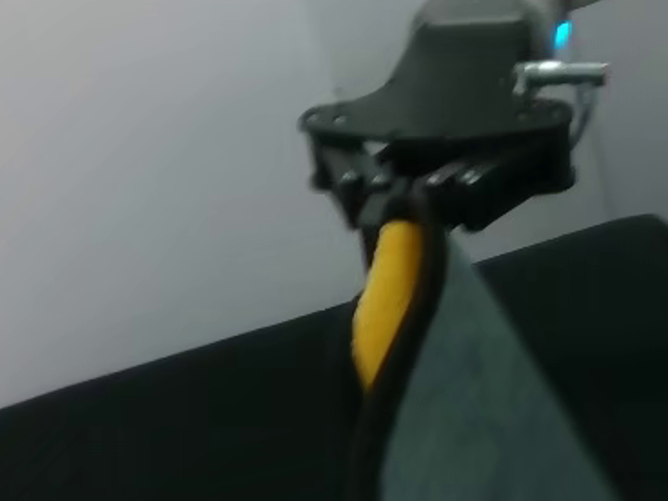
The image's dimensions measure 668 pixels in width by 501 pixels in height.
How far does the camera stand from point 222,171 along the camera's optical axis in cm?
86.6

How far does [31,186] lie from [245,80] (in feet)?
0.596

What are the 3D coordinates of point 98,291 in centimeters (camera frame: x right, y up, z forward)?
(-19.0, -3.3, 89.2)

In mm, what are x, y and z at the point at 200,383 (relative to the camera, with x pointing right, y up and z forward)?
(-107, -107, 879)

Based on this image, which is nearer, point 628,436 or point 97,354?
point 628,436

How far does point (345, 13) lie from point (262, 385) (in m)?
0.288

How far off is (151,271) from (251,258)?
0.081m

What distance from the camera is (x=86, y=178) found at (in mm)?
847

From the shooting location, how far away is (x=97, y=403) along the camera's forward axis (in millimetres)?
901

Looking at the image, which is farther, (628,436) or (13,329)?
(13,329)

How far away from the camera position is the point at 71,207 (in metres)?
0.855

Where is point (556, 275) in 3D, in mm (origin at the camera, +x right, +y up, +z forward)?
(170, -19, 848)

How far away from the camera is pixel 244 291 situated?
0.915 m

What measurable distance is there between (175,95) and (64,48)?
8.6 cm

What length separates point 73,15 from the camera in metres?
0.793

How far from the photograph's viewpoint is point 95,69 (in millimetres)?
812

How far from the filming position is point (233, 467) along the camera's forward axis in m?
0.771

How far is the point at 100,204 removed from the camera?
85.8 centimetres

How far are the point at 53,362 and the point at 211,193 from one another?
19.9 cm

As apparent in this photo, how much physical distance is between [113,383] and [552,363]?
375 millimetres
